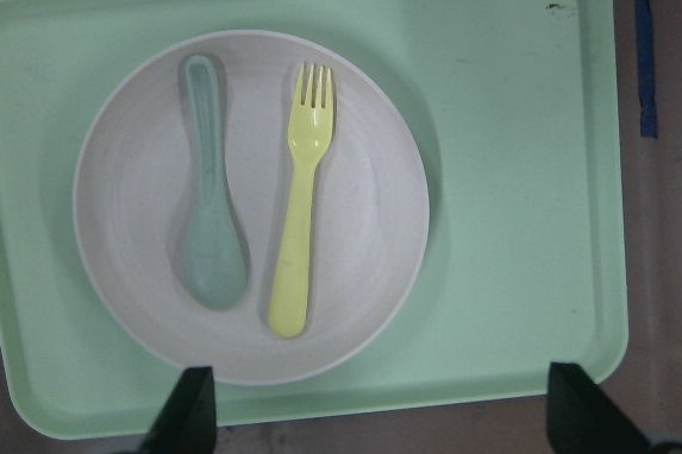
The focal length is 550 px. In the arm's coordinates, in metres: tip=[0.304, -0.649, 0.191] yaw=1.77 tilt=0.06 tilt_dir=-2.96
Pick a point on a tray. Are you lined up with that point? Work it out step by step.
Tray: pixel (486, 39)
Going straight down, the gripper lands at: (359, 263)
Gap right in the picture ≈ 0.078 m
Gap up in the picture ≈ 0.131 m
Picture right, in the arm's axes = (cos(yaw), sin(yaw)) = (cos(1.77), sin(1.77)) = (-0.198, 0.980)
Picture up, in the arm's axes = (-sin(yaw), cos(yaw)) = (-0.980, -0.198)
Move = gap right * picture right + gap up * picture up = 0.078 * (-0.198, 0.980) + 0.131 * (-0.980, -0.198) = (-0.144, 0.051) m
New position = tip + move = (0.304, -0.649) + (-0.144, 0.051) = (0.160, -0.598) m
Distance to move = sqrt((-0.144)^2 + 0.051^2) = 0.153 m
Lined up (within 0.02 m)? 0.153 >= 0.02, so no
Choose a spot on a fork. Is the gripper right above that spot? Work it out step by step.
Fork: pixel (312, 114)
Going straight down, the gripper lands at: (359, 263)
Gap right in the picture ≈ -0.025 m
Gap up in the picture ≈ 0.090 m
Picture right, in the arm's axes = (cos(yaw), sin(yaw)) = (cos(1.77), sin(1.77)) = (-0.198, 0.980)
Picture up, in the arm's axes = (-sin(yaw), cos(yaw)) = (-0.980, -0.198)
Move = gap right * picture right + gap up * picture up = -0.025 * (-0.198, 0.980) + 0.090 * (-0.980, -0.198) = (-0.083, -0.042) m
New position = tip + move = (0.304, -0.649) + (-0.083, -0.042) = (0.221, -0.691) m
Distance to move = sqrt((-0.083)^2 + (-0.042)^2) = 0.093 m
Lined up (within 0.02 m)? 0.093 >= 0.02, so no
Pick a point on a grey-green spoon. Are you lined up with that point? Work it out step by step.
Grey-green spoon: pixel (213, 259)
Going straight down, the gripper lands at: (359, 263)
Gap right in the picture ≈ -0.087 m
Gap up in the picture ≈ 0.005 m
Picture right, in the arm's axes = (cos(yaw), sin(yaw)) = (cos(1.77), sin(1.77)) = (-0.198, 0.980)
Picture up, in the arm's axes = (-sin(yaw), cos(yaw)) = (-0.980, -0.198)
Move = gap right * picture right + gap up * picture up = -0.087 * (-0.198, 0.980) + 0.005 * (-0.980, -0.198) = (0.012, -0.086) m
New position = tip + move = (0.304, -0.649) + (0.012, -0.086) = (0.316, -0.735) m
Distance to move = sqrt(0.012^2 + (-0.086)^2) = 0.087 m
Lined up (within 0.02 m)? 0.087 >= 0.02, so no
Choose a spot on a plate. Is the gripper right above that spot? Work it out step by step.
Plate: pixel (132, 190)
Going straight down, the gripper lands at: (359, 263)
Gap right in the picture ≈ -0.132 m
Gap up in the picture ≈ 0.048 m
Picture right, in the arm's axes = (cos(yaw), sin(yaw)) = (cos(1.77), sin(1.77)) = (-0.198, 0.980)
Picture up, in the arm's axes = (-sin(yaw), cos(yaw)) = (-0.980, -0.198)
Move = gap right * picture right + gap up * picture up = -0.132 * (-0.198, 0.980) + 0.048 * (-0.980, -0.198) = (-0.021, -0.139) m
New position = tip + move = (0.304, -0.649) + (-0.021, -0.139) = (0.283, -0.788) m
Distance to move = sqrt((-0.021)^2 + (-0.139)^2) = 0.141 m
Lined up (within 0.02 m)? 0.141 >= 0.02, so no
